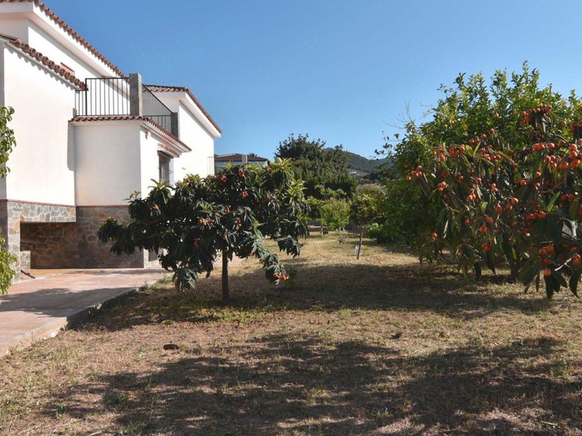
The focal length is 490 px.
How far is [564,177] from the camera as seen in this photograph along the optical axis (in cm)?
340

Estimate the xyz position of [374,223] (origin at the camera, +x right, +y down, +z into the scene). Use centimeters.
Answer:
(258, 19, 1508)

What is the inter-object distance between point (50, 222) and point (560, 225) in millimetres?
11450

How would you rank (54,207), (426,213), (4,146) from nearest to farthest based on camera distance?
(4,146)
(426,213)
(54,207)

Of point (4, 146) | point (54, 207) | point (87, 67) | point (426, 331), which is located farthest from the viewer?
point (87, 67)

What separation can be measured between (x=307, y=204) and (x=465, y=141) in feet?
11.2

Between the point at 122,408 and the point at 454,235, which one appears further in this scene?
the point at 454,235

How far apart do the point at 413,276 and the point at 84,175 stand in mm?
8889

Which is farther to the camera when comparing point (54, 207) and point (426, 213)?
point (54, 207)

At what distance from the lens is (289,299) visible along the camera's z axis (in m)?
8.60

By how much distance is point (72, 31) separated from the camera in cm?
1379

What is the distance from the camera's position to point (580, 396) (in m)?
3.93

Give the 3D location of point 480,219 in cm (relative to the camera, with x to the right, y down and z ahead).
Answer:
(143, 1, 369)

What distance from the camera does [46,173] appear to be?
38.3 ft

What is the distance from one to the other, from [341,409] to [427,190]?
1983 millimetres

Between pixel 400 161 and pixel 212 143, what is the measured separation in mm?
16632

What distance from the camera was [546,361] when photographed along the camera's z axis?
4855 millimetres

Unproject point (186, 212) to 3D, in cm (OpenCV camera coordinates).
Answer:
(-152, -8, 720)

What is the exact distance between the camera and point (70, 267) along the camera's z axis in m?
13.3

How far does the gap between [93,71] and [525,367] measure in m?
15.6

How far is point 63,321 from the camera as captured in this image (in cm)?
657

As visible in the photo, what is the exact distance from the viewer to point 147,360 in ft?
16.8

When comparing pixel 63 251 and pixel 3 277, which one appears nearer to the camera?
pixel 3 277
